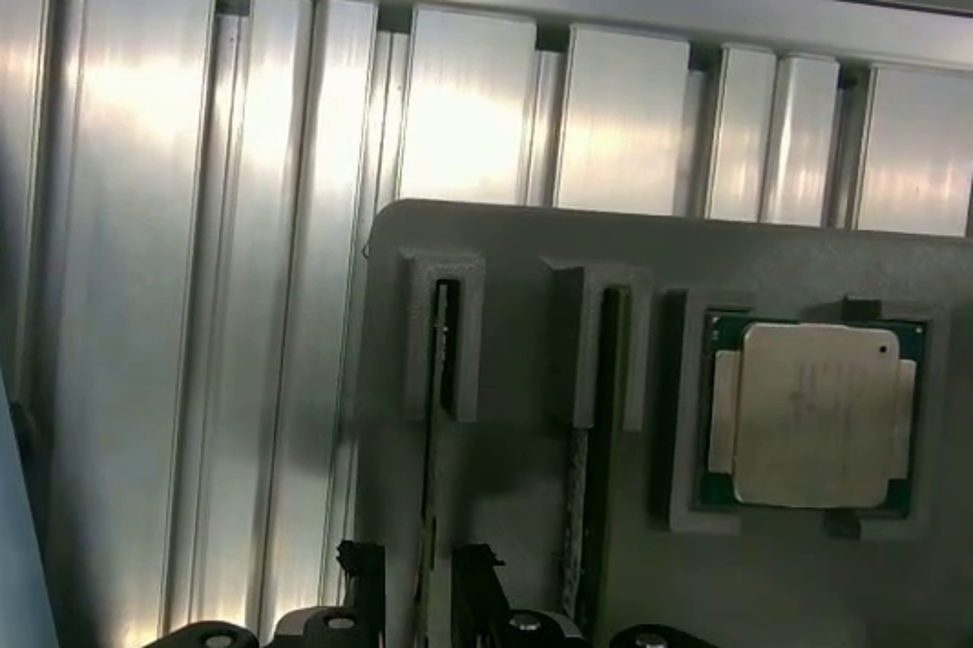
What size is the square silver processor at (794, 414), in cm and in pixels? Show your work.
Actual size ≈ 4.8 cm
Endpoints: (713, 408), (908, 423)
Apparent size = √((908 − 713)² + (423 − 408)²) = 196 px
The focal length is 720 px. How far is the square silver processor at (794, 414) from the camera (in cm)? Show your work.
Depth = focal length × actual size / apparent size = 720 × 4.8 / 196 = 17.6 cm
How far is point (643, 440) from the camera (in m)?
0.178
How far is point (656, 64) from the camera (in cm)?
18.2
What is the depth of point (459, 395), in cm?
15.3
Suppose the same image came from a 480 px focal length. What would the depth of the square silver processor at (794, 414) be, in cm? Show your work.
Depth = focal length × actual size / apparent size = 480 × 4.8 / 196 = 11.8 cm
